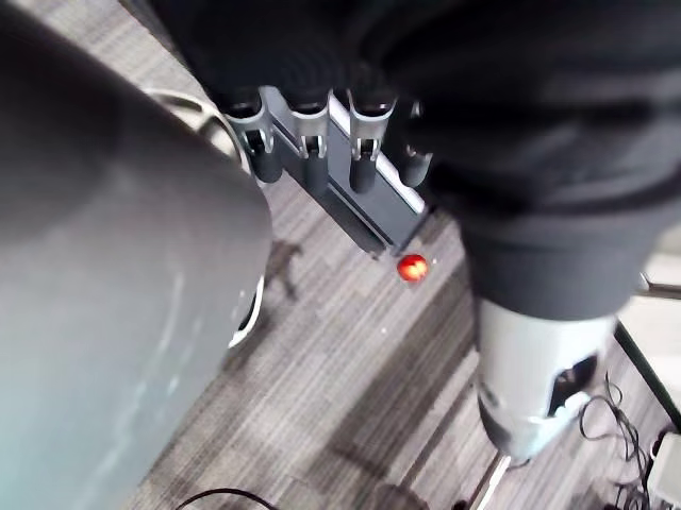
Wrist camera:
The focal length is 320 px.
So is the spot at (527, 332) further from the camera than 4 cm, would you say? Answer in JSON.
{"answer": true}

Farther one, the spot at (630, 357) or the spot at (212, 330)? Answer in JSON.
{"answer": "spot at (630, 357)"}

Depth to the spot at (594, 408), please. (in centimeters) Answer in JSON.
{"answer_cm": 94.1}

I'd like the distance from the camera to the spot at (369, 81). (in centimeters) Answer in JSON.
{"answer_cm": 7.4}

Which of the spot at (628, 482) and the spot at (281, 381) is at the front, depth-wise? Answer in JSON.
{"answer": "spot at (281, 381)"}

